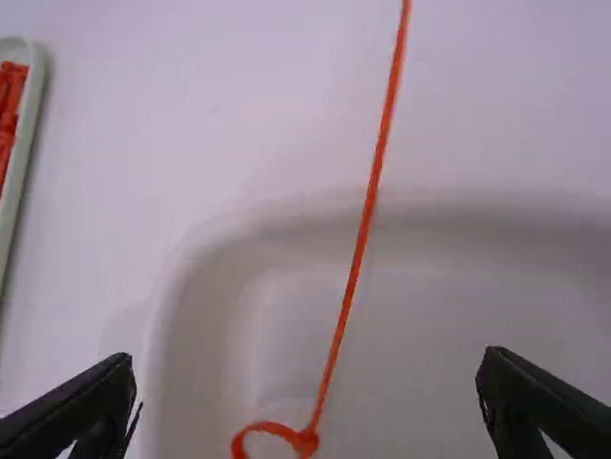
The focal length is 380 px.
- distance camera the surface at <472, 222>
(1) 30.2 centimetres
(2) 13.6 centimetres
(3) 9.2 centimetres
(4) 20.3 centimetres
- 2
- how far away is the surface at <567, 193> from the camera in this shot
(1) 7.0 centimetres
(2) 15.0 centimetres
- 2
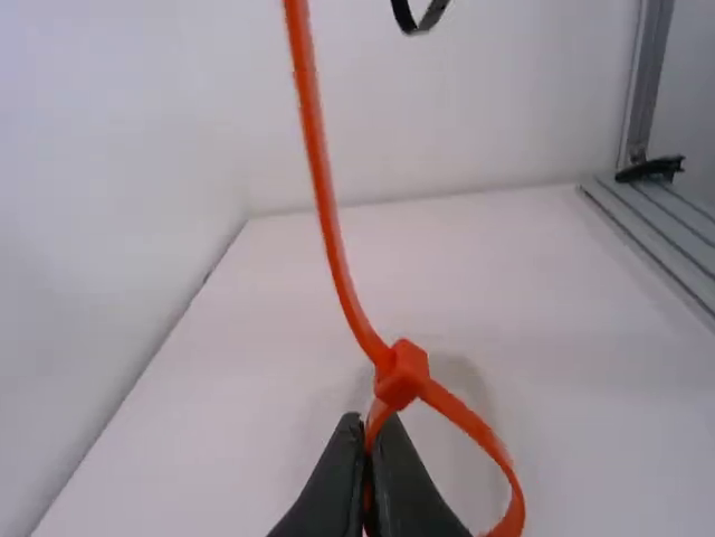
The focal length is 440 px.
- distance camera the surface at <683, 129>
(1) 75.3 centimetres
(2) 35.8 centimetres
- 1
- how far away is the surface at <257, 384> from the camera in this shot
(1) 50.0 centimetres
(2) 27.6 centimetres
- 1
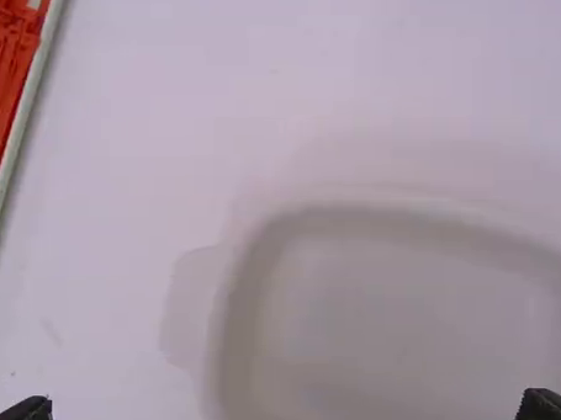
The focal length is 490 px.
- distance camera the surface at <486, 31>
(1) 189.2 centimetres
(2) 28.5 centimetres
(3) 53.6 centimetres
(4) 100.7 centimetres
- 2
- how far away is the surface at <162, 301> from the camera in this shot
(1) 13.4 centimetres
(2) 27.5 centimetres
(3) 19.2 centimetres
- 2
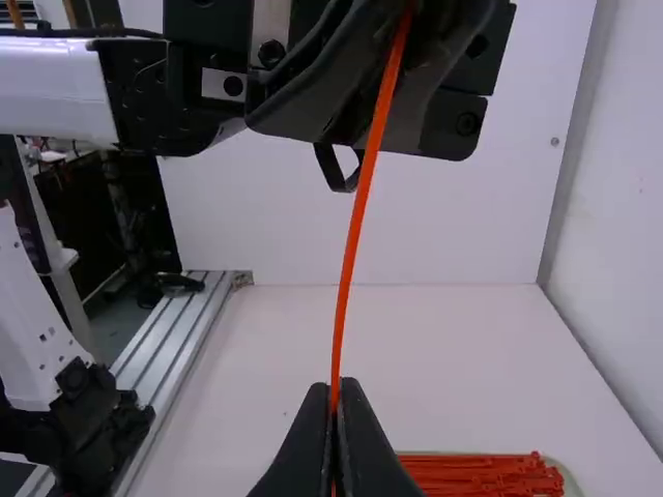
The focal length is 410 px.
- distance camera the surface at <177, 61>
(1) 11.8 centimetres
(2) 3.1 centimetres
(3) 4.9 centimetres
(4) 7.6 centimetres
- 1
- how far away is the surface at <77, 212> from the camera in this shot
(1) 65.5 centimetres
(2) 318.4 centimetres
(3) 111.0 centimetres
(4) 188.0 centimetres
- 4
